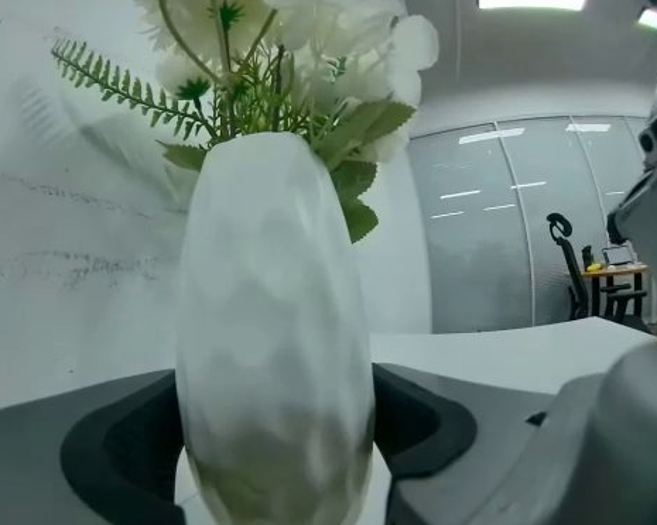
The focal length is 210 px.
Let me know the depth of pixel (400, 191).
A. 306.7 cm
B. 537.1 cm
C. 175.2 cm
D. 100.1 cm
C. 175.2 cm
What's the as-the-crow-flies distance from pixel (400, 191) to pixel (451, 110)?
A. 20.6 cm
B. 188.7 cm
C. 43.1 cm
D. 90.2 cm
D. 90.2 cm
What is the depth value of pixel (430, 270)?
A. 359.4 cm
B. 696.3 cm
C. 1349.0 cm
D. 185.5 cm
D. 185.5 cm
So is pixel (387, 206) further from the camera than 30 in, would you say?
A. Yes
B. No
A. Yes
